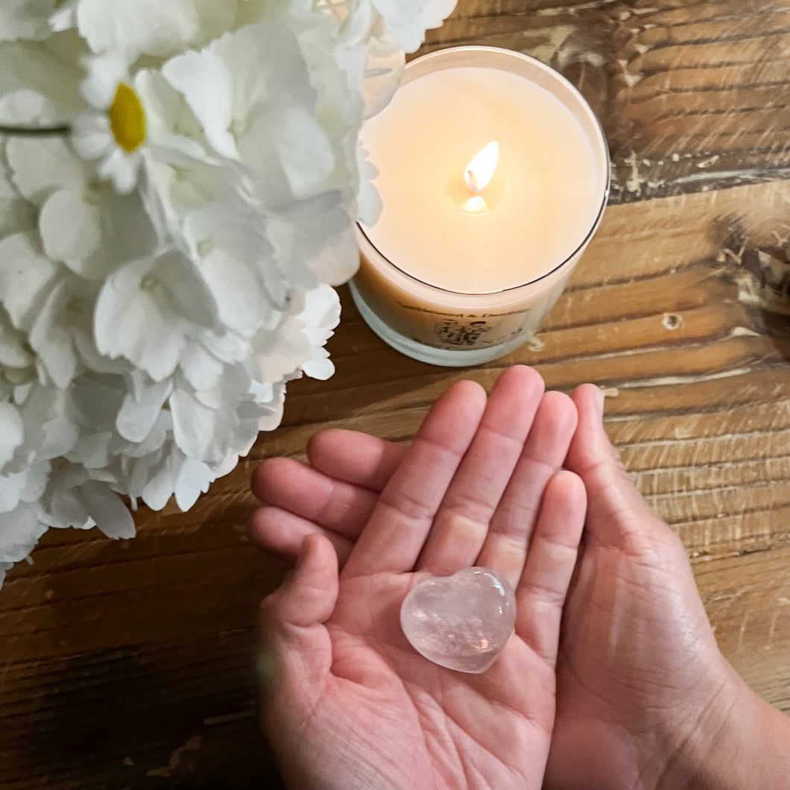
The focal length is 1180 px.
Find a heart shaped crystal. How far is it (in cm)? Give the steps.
Position in the image: (460, 618)
Endpoints: (403, 630), (515, 607)
Size in pixels = sqrt((515 - 403)**2 + (630 - 607)**2) = 114 px
Actual size ~ 3.8 cm
Depth = focal length * actual size / size in pixels = 1180 * 3.8 / 114 = 39.3 cm
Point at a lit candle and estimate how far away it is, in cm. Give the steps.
Position in the image: (476, 203)
Endpoints: (431, 362), (519, 54)
Size in pixels = sqrt((519 - 431)**2 + (362 - 54)**2) = 320 px
Actual size ~ 10.7 cm
Depth = focal length * actual size / size in pixels = 1180 * 10.7 / 320 = 39.5 cm
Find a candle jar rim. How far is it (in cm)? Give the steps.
Position in the image: (553, 77)
Endpoints: (501, 293), (508, 49)
Size in pixels = sqrt((508 - 501)**2 + (293 - 49)**2) = 244 px
Actual size ~ 8.0 cm
Depth = focal length * actual size / size in pixels = 1180 * 8.0 / 244 = 38.7 cm
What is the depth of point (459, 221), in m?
0.395
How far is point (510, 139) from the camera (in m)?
0.401
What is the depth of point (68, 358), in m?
0.260
